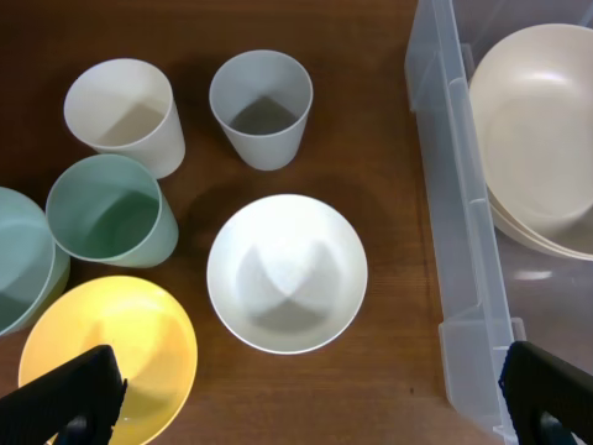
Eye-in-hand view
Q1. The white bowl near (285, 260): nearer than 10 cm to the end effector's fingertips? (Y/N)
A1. N

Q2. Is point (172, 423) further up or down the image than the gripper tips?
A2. down

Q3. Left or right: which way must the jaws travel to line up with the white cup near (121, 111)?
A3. left

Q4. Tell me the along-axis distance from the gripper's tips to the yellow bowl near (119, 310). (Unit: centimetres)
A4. ~18.9 cm

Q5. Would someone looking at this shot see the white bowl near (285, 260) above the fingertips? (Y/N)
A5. Y

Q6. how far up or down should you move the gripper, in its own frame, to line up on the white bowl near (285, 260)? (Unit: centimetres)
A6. down 10.9 cm

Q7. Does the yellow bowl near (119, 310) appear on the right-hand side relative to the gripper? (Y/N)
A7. N

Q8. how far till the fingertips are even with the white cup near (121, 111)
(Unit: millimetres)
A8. ~277 mm

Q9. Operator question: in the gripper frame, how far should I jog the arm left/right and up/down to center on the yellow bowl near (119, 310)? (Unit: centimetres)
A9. left 16.0 cm and down 13.4 cm

